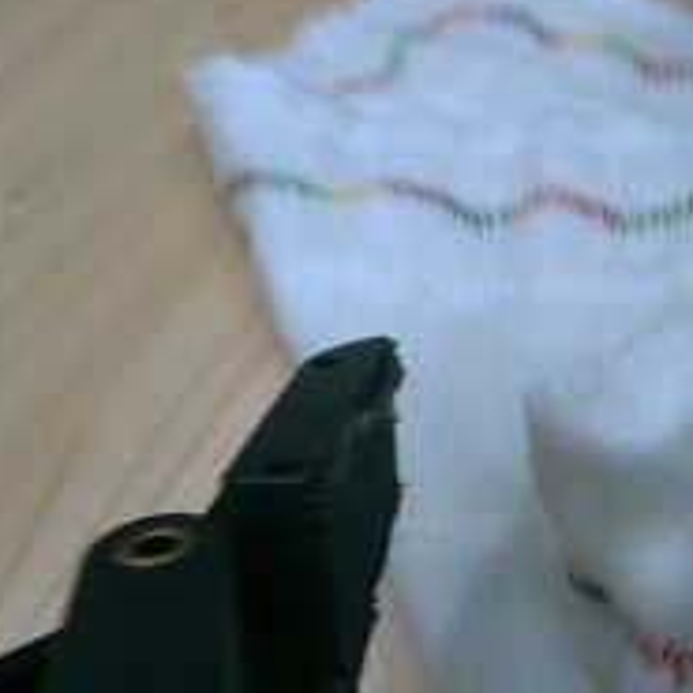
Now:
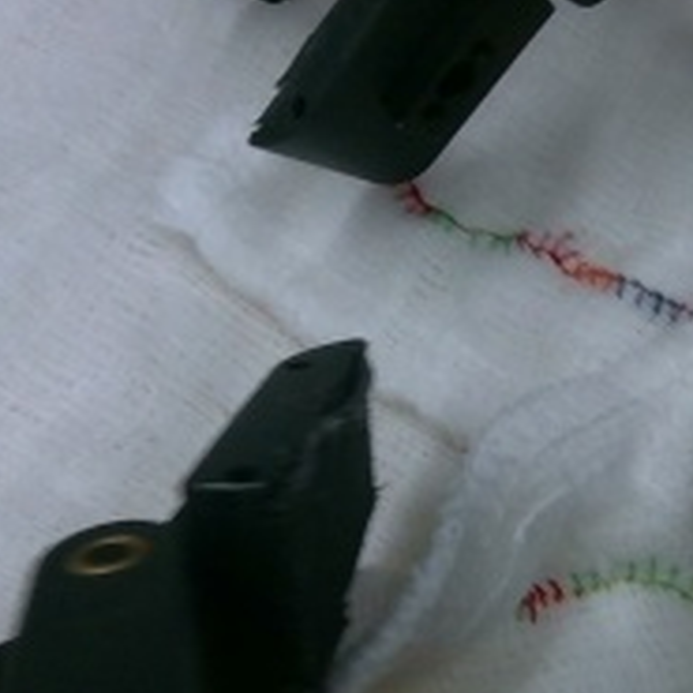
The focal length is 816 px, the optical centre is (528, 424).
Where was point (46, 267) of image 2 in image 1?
hidden
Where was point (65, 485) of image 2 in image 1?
hidden
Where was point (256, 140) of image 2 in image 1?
moved
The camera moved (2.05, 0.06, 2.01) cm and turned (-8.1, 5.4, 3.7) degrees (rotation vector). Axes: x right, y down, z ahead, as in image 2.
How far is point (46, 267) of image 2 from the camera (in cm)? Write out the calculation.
Match in image 1: hidden, so can't triangulate
Depth by eye ≈ 13.5 cm
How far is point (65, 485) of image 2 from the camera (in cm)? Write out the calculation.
Match in image 1: hidden, so can't triangulate
Depth by eye ≈ 12.1 cm
